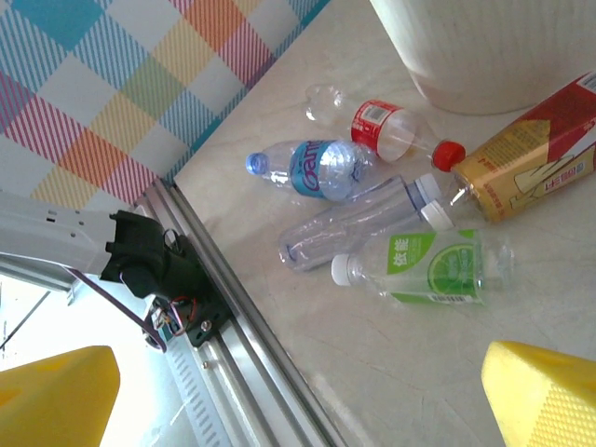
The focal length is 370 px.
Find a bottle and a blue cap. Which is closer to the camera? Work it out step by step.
Bottle: pixel (379, 125), depth: about 40.4 cm
Blue cap: pixel (257, 162), depth: about 52.2 cm
Compare the depths: 40.4 < 52.2
Answer: bottle
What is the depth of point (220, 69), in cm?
72.1
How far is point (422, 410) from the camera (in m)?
0.311
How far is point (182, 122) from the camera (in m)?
0.737
